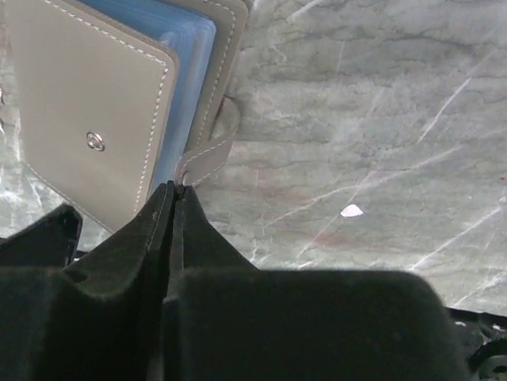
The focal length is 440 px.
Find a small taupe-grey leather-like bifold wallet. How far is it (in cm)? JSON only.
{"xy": [125, 35], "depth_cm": 12.1}
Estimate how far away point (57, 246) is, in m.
0.206
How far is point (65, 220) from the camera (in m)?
0.211
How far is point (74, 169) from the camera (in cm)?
18.0
